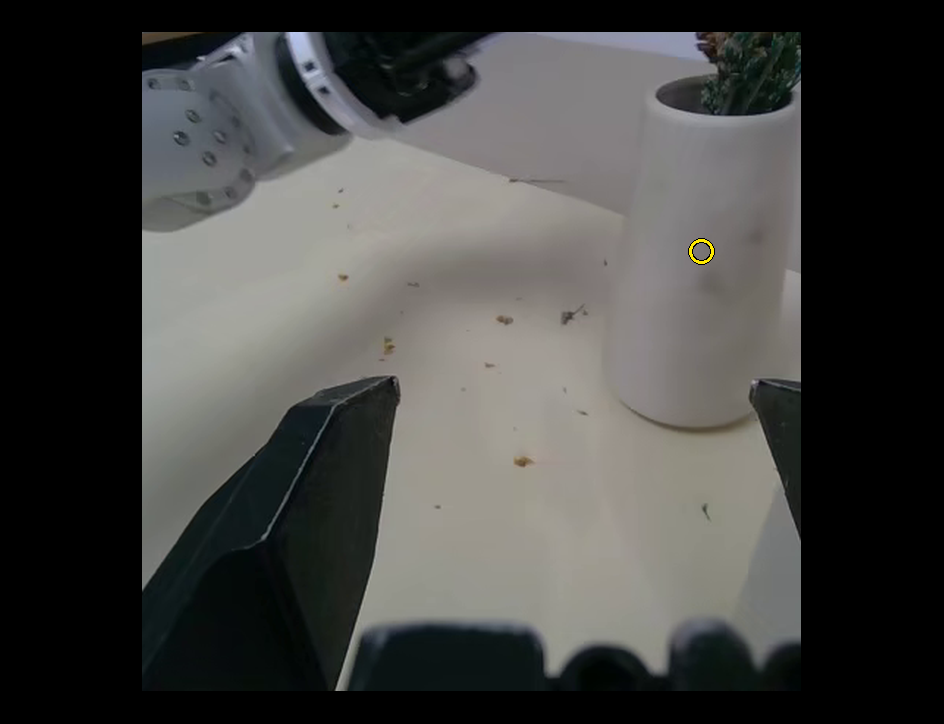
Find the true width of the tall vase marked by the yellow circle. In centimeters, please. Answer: 6.7 cm
